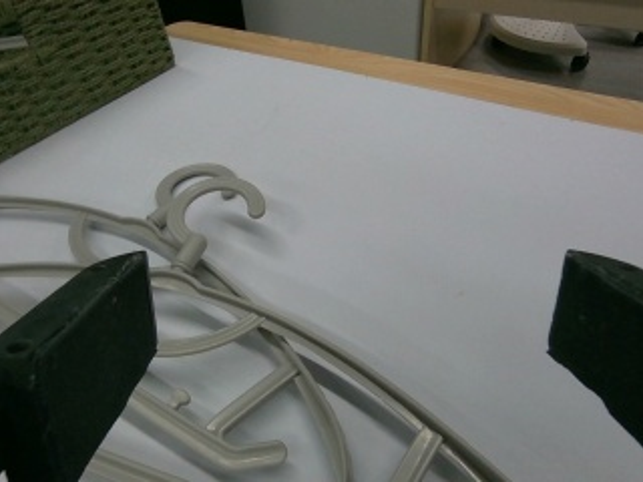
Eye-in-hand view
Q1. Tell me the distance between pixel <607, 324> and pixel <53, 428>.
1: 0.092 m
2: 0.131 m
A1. 1

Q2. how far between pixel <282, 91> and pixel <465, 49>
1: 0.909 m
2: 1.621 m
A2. 2

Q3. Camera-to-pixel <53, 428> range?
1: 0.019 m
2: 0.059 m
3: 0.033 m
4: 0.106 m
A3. 2

